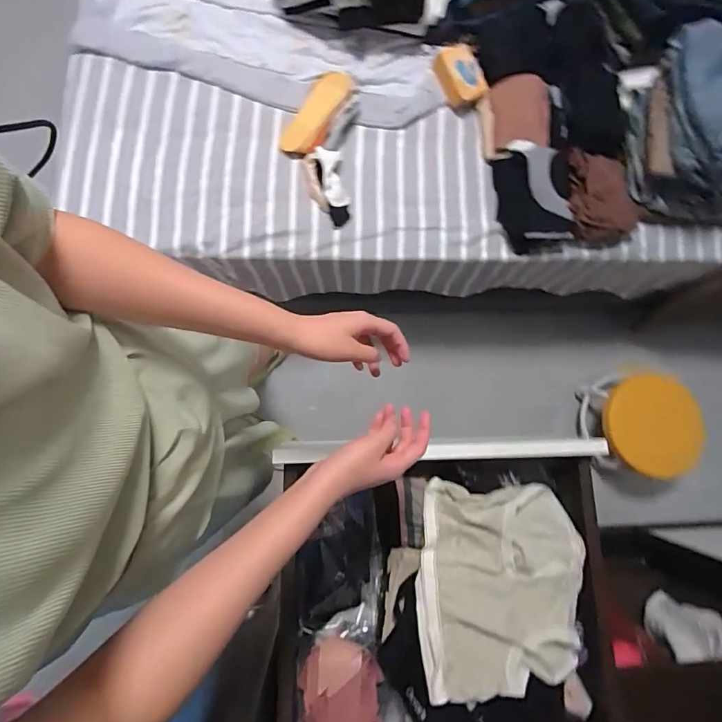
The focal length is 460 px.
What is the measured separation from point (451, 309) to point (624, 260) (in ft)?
1.430

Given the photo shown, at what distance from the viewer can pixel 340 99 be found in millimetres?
887

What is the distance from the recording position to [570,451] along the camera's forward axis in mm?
663

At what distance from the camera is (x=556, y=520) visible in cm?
69.1

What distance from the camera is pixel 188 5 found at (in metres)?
0.915

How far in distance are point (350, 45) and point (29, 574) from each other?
3.493 ft

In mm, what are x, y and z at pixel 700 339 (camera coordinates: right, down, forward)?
(1115, -76, 1462)

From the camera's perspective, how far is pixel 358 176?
913mm

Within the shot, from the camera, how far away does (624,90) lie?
913 millimetres

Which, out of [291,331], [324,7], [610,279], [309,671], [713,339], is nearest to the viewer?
[291,331]

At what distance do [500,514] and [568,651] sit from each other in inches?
7.61

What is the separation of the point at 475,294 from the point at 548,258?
0.230 m

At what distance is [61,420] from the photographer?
282 mm

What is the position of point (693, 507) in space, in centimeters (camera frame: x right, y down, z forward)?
(96.8, 41.5, 135.5)

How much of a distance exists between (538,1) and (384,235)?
634 millimetres

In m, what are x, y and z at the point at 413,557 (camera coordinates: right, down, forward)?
(0.078, 0.279, 0.703)

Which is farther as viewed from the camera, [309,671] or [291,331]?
[309,671]

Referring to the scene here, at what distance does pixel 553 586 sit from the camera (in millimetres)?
662

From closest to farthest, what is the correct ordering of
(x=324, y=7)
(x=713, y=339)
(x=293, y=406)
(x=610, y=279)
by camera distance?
(x=324, y=7) < (x=610, y=279) < (x=293, y=406) < (x=713, y=339)

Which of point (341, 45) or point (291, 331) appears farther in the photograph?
point (341, 45)

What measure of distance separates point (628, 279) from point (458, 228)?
48.1 centimetres

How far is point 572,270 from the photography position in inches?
38.00
